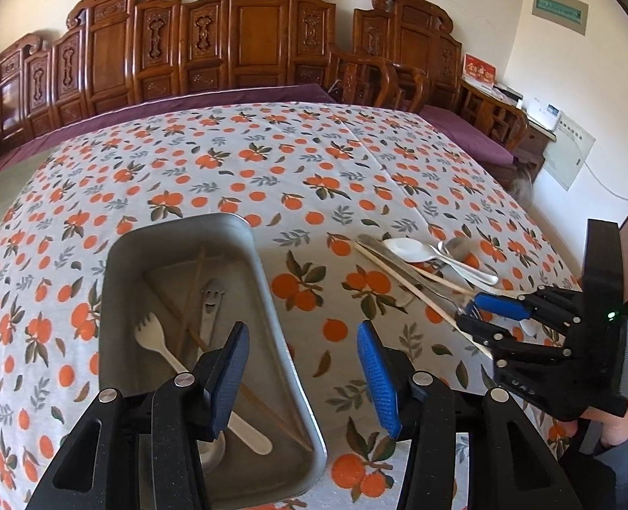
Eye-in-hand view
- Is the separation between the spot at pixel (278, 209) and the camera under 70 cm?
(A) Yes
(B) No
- A
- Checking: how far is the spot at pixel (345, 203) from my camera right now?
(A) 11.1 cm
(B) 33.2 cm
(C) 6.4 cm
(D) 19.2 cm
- B
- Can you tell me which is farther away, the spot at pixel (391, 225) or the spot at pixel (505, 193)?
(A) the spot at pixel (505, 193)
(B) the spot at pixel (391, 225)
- A
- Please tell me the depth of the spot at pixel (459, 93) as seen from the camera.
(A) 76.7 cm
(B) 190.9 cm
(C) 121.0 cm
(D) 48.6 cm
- C
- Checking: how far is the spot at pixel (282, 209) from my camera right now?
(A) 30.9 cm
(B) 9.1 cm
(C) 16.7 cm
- A
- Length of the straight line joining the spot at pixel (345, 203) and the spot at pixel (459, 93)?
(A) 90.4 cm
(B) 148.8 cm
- B
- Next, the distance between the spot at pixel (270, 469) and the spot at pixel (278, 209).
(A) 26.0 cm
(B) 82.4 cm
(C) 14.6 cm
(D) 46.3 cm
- A
